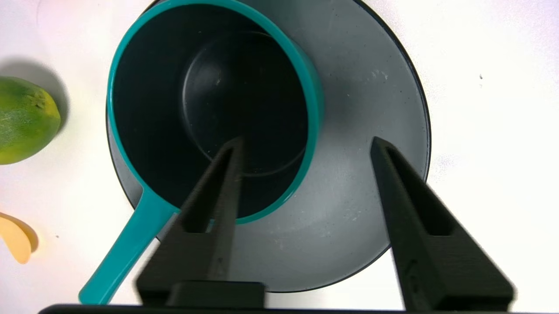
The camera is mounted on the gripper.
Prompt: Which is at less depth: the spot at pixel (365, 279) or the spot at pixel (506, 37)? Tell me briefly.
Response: That would be the spot at pixel (506, 37).

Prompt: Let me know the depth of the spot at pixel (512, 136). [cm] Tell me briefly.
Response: Around 17.8 cm.

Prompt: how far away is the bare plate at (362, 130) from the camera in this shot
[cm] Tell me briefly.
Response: Roughly 18.7 cm.

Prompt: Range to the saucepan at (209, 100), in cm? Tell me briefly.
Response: The camera is 21.0 cm from the saucepan at (209, 100).

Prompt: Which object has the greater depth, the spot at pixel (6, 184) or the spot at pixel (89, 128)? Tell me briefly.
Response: the spot at pixel (6, 184)

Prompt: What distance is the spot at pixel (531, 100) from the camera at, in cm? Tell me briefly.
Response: Looks like 17.1 cm.

